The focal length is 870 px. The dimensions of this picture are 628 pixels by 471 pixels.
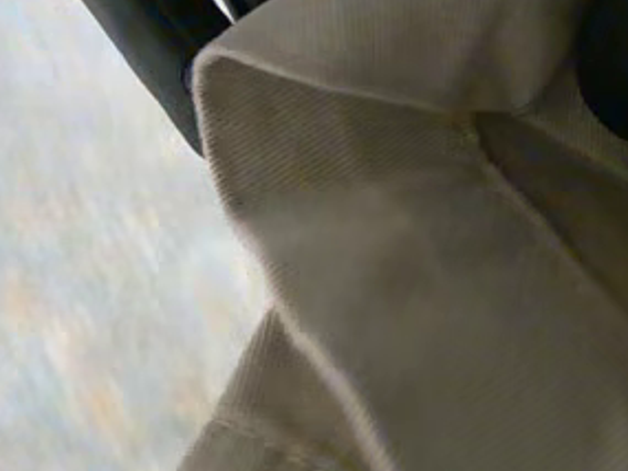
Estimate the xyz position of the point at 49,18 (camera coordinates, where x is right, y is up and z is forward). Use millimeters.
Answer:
(-195, 163, 668)

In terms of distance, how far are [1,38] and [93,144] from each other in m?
0.103

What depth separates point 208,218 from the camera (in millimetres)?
664

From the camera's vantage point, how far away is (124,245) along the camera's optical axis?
0.658 metres

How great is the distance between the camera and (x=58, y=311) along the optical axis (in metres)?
0.651

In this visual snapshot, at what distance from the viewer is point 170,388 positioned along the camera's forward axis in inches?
25.67

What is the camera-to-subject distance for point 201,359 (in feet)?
2.150

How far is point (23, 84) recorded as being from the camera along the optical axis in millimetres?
662

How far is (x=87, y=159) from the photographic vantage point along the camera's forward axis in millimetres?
661

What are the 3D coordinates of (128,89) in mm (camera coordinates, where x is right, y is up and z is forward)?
(-137, 111, 668)

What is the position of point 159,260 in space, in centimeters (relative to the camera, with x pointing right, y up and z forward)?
(-11.0, -1.7, 65.9)

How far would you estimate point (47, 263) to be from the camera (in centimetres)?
65.3

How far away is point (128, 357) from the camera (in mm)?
652
